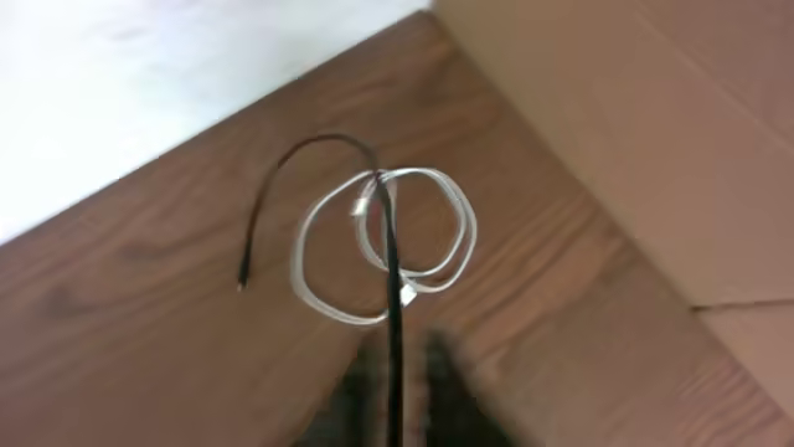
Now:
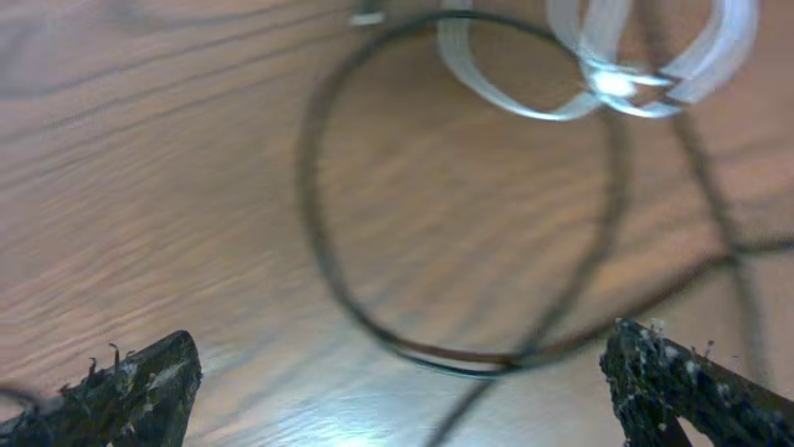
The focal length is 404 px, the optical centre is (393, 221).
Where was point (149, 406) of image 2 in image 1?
on the gripper
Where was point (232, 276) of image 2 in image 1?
out of view
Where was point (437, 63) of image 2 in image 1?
[295, 295]
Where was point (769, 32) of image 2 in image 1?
[492, 231]
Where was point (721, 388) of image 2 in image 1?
on the gripper
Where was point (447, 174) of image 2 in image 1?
[316, 371]
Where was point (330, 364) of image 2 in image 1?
out of view
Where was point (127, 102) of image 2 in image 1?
[71, 375]
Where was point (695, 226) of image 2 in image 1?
[485, 363]
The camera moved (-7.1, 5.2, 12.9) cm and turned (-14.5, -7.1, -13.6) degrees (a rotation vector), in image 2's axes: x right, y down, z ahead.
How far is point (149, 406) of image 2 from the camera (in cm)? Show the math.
Same point in image 1: it moves with the camera, so can't triangulate
Estimated depth ~ 7.6 cm
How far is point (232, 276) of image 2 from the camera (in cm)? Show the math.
Same point in image 1: out of view, so can't triangulate
Estimated depth ~ 24.3 cm
